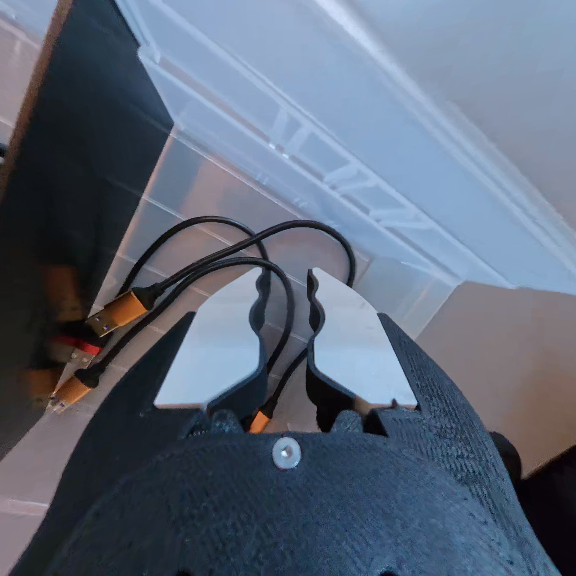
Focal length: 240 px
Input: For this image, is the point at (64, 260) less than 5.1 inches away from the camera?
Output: yep
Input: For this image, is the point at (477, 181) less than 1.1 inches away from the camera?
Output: nope
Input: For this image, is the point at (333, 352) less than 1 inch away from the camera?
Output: nope
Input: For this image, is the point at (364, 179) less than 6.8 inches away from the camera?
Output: yep
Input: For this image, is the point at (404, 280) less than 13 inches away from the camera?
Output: yep
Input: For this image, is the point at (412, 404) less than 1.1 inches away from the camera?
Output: nope
